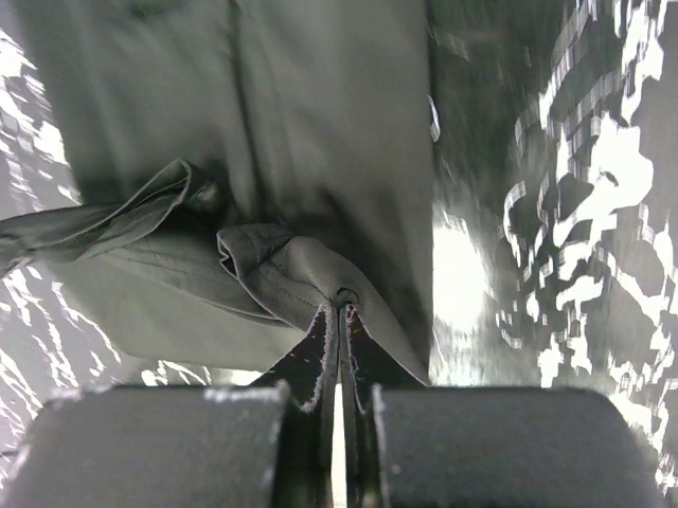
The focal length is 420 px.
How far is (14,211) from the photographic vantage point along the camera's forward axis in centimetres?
29.3

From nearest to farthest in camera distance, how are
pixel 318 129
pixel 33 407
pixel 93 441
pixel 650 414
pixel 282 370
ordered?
pixel 93 441 < pixel 282 370 < pixel 318 129 < pixel 650 414 < pixel 33 407

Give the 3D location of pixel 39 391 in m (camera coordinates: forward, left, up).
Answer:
(0.382, 0.283, -0.124)

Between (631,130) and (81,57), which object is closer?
(631,130)

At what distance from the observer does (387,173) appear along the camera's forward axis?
0.21m

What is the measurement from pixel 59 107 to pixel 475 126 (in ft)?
0.79

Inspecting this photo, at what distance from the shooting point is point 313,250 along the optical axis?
0.19m

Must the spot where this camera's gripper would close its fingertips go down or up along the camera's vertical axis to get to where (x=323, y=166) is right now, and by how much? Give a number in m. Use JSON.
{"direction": "up", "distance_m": 0.068}

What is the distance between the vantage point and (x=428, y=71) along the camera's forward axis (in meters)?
0.19

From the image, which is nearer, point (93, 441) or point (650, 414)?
point (93, 441)

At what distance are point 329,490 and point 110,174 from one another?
0.833 ft

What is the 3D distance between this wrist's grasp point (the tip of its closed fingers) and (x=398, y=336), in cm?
8.2

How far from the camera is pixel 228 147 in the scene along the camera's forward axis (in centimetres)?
22.9

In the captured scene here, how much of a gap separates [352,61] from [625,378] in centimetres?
22.5

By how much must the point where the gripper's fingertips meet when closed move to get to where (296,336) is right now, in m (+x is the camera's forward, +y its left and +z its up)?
(0.098, 0.026, -0.027)

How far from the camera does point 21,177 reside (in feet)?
0.91

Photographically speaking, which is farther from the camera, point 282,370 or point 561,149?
point 561,149

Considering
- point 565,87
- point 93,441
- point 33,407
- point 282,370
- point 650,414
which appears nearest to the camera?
point 93,441

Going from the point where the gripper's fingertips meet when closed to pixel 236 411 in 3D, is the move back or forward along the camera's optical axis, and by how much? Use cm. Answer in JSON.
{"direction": "back", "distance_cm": 11.6}

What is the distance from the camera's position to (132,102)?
0.771 feet

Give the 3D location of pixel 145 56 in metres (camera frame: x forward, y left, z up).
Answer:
(0.222, 0.107, 0.109)

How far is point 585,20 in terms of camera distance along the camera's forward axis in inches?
6.62

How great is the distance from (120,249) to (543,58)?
8.94 inches

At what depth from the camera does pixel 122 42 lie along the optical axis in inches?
8.72

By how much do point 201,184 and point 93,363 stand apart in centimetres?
22.1

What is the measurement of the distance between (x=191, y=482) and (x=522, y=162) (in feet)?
0.66

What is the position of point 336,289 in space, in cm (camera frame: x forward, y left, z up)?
(17.6, 0.3, -1.3)
